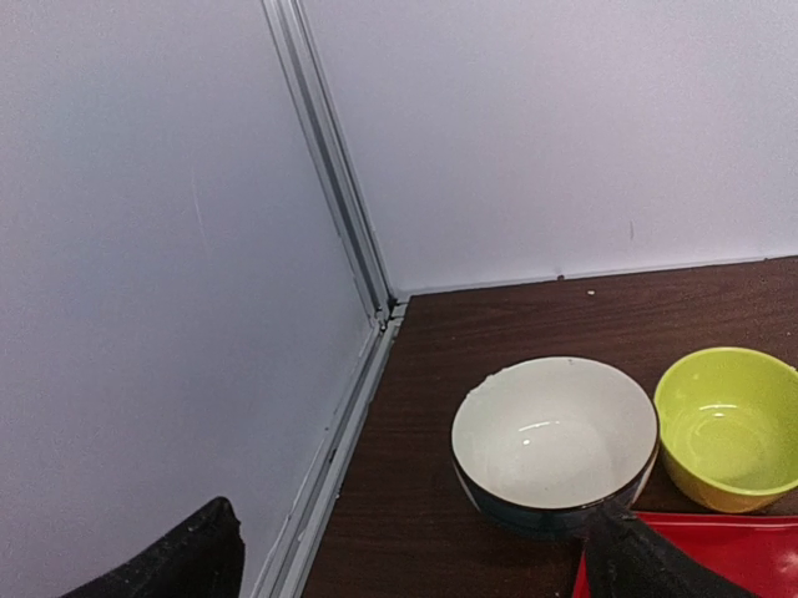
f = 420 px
Taking min over x of the image's centre point and the lime-green bowl located at x=730, y=427, which would be picked, the centre or the object?
Answer: the centre
To grab the white bowl located at x=555, y=441, should the gripper move toward the left or right side of the image?
Answer: right
To centre the white bowl located at x=555, y=441 in the frame, would a left or right pan of the camera help?
Answer: right
